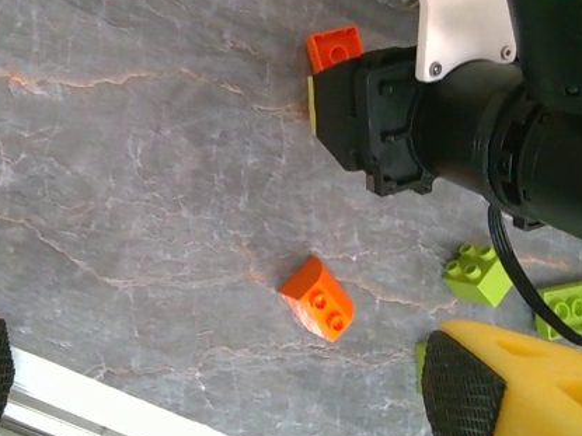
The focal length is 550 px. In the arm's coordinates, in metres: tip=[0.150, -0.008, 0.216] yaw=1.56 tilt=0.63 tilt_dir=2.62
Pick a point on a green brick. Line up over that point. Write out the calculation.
Green brick: pixel (477, 276)
Spot straight below the gripper: (88, 241)
Offset right in the picture ≈ 0.229 m
Offset up in the picture ≈ -0.030 m
Picture right, in the arm's axes = (cos(yaw), sin(yaw)) = (cos(1.56), sin(1.56)) = (0.011, 1.000)
Picture up, in the arm's axes = (-sin(yaw), cos(yaw)) = (-1.000, 0.011)
Move = offset right × picture right + offset up × picture up = 0.229 × (0.011, 1.000) + (-0.030) × (-1.000, 0.011) = (0.033, 0.229) m
Goal = tip + move = (0.150, -0.008) + (0.033, 0.229) = (0.183, 0.221) m
Length of the move = √(0.033² + 0.229²) = 0.231 m
Already lined up (within 0.02 m)? 0.231 ≥ 0.02, so no
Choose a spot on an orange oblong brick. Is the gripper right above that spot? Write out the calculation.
Orange oblong brick: pixel (312, 293)
Spot straight below the gripper: (88, 241)
Offset right in the picture ≈ 0.117 m
Offset up in the picture ≈ -0.032 m
Picture right, in the arm's axes = (cos(yaw), sin(yaw)) = (cos(1.56), sin(1.56)) = (0.011, 1.000)
Picture up, in the arm's axes = (-sin(yaw), cos(yaw)) = (-1.000, 0.011)
Move = offset right × picture right + offset up × picture up = 0.117 × (0.011, 1.000) + (-0.032) × (-1.000, 0.011) = (0.033, 0.117) m
Goal = tip + move = (0.150, -0.008) + (0.033, 0.117) = (0.183, 0.109) m
Length of the move = √(0.033² + 0.117²) = 0.122 m
Lined up (within 0.02 m)? 0.122 ≥ 0.02, so no
